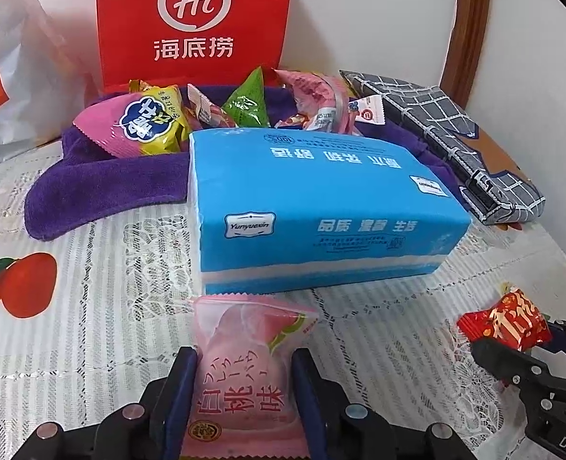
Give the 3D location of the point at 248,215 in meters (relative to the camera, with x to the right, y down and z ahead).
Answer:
(-0.013, -0.006, 0.110)

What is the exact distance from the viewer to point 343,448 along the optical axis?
0.195 feet

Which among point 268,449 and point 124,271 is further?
point 124,271

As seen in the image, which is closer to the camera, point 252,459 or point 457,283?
point 252,459

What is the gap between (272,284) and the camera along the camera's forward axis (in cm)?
14.4

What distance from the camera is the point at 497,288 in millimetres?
195

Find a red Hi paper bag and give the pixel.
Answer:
[194,15]

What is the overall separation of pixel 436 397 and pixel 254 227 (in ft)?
0.404

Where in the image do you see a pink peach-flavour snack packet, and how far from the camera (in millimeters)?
[244,375], 90 millimeters

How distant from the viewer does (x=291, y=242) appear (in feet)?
0.410

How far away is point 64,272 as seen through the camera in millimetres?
135

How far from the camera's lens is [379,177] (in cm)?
14.6

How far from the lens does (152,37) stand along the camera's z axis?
10.61 inches

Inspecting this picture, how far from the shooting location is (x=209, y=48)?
0.994 feet

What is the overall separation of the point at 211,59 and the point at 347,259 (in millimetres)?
304

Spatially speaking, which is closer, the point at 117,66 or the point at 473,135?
the point at 117,66

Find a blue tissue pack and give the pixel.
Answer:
(316, 207)

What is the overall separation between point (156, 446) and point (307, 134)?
16.7 centimetres

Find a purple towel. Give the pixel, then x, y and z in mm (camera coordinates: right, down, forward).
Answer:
[105,183], at (-111, -34, 164)

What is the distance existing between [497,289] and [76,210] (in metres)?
0.320

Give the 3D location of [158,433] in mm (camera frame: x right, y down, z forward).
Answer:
(-31, 50, 56)
